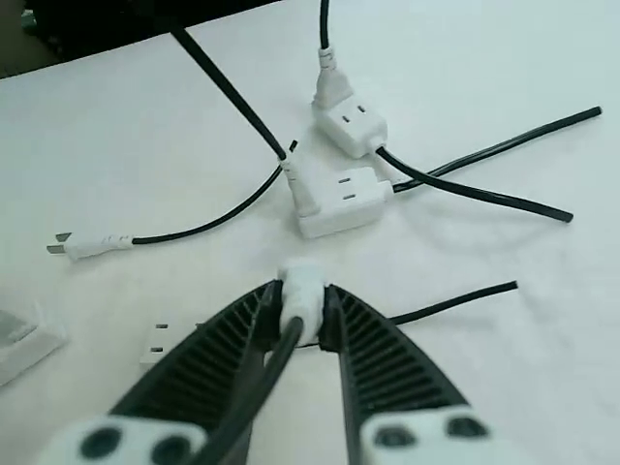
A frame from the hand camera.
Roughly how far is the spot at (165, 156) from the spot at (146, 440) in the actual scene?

approx 0.278 metres

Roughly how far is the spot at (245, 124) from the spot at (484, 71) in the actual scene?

approx 0.176 metres

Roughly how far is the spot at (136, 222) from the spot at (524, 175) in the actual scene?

approx 0.249 metres

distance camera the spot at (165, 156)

The spot at (165, 156) sits about 0.321 metres away.

